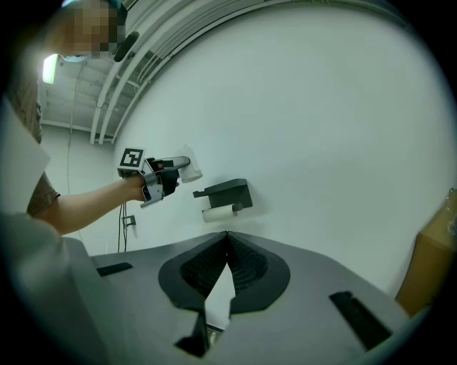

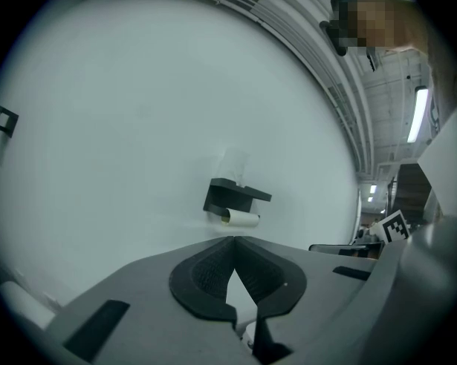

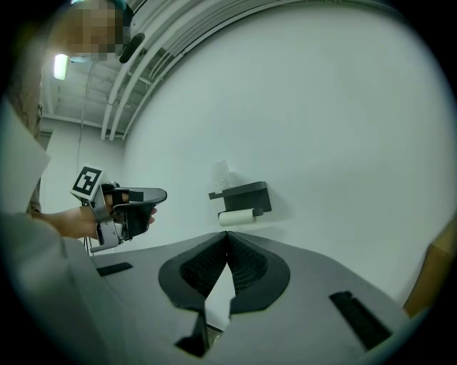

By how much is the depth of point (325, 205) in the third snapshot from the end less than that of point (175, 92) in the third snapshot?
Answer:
16.9 inches
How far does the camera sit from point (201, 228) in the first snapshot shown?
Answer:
About 17.4 inches
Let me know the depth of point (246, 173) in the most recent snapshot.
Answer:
About 14.4 inches
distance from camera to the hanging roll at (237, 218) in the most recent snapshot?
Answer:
About 10.9 inches
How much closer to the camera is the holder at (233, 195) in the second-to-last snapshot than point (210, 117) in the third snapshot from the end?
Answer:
3.0 inches
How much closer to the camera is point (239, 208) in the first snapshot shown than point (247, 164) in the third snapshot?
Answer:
2.9 inches
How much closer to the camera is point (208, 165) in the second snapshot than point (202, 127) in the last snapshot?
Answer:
6.5 inches
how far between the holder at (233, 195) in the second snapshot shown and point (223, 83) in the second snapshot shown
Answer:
About 16.3 inches
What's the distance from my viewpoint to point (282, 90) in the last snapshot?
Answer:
About 11.9 inches
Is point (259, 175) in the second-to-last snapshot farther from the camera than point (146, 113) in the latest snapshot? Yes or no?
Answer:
No
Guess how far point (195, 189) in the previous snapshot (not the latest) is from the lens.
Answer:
About 12.0 inches
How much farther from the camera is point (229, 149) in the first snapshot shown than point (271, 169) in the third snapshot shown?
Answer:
2.7 inches
